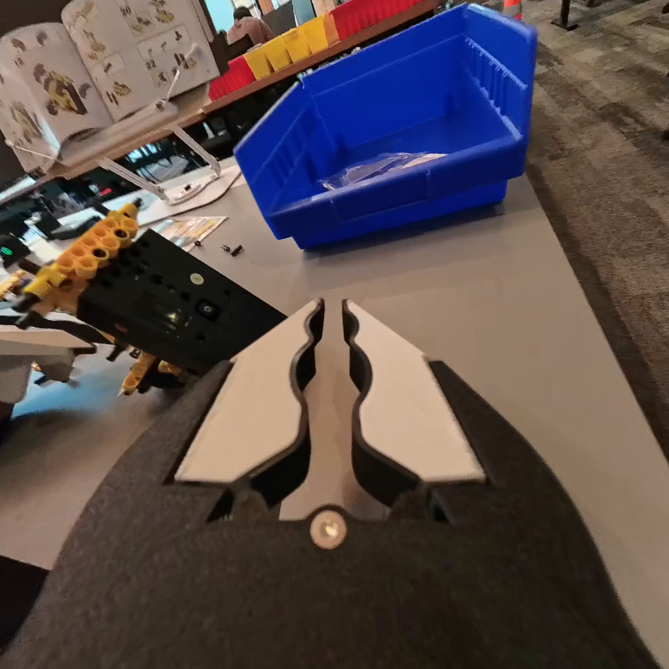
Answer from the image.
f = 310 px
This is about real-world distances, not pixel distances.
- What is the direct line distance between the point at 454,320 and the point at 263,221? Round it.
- around 30 centimetres
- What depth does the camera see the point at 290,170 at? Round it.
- around 33 centimetres
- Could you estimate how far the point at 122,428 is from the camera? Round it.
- around 23 centimetres
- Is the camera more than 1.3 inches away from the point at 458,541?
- yes
